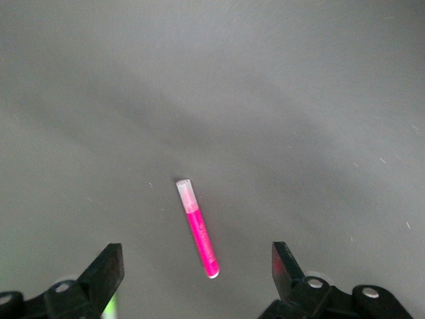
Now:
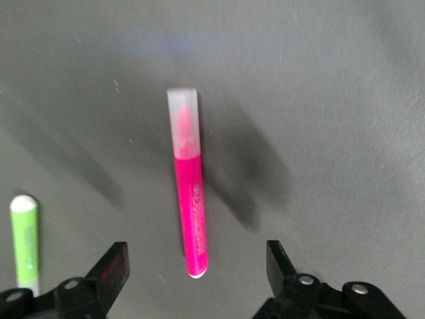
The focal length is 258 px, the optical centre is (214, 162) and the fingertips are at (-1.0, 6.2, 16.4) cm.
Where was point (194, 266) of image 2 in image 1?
[211, 270]
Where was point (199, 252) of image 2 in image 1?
[210, 261]
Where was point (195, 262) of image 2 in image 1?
[211, 267]
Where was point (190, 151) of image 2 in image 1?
[193, 208]
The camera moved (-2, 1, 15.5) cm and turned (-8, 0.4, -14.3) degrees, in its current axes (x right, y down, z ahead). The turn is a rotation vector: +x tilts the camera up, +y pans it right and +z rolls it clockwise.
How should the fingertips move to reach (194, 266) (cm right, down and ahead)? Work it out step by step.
Same point in image 1: (211, 270)
Lens distortion: small
Without the rotation = (211, 270) rotated by (8, -0.4, 14.3) degrees = (188, 226)
Disparity in y = 226 - 266 = -40 px
Pixels from centre = 226 - 162 = 64 px
Depth = (focal length × move down - pixels from centre × move ahead) / disparity = (258 × 1 - 64 × 15.5) / (-40) = (258 - 992) / (-40) = -734 / (-40) = 18.4 cm
Right of the camera = (x - centre x) × depth / focal length = (194 - 214) × 18.4 / 258 = -1.4 cm
Down from the camera = (y - centre y) × depth / focal length = (266 - 162) × 18.4 / 258 = 7.4 cm
Offset = (right, down, depth) - fingertips = (-1.4, 7.4, 18.4) - (-1.0, 6.2, 16.4) = (-0.4, 1.2, 2.0) cm
If I closed now, would that point be between the fingertips? no
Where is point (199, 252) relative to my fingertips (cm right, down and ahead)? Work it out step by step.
Same point in image 1: (210, 261)
Lens distortion: small
Without the rotation = (210, 261) rotated by (8, -0.4, 14.3) degrees = (189, 218)
Disparity in y = 218 - 252 = -34 px
Pixels from centre = 218 - 162 = 56 px
Depth = (focal length × move down - pixels from centre × move ahead) / disparity = (258 × 1 - 56 × 15.5) / (-34) = (258 - 868) / (-34) = -610 / (-34) = 17.9 cm
Right of the camera = (x - centre x) × depth / focal length = (199 - 214) × 17.9 / 258 = -1.0 cm
Down from the camera = (y - centre y) × depth / focal length = (252 - 162) × 17.9 / 258 = 6.2 cm
Offset = (right, down, depth) - fingertips = (-1.0, 6.2, 17.9) - (-1.0, 6.2, 16.4) = (0.0, 0.0, 1.5) cm
If I closed now, would that point be between the fingertips? maybe
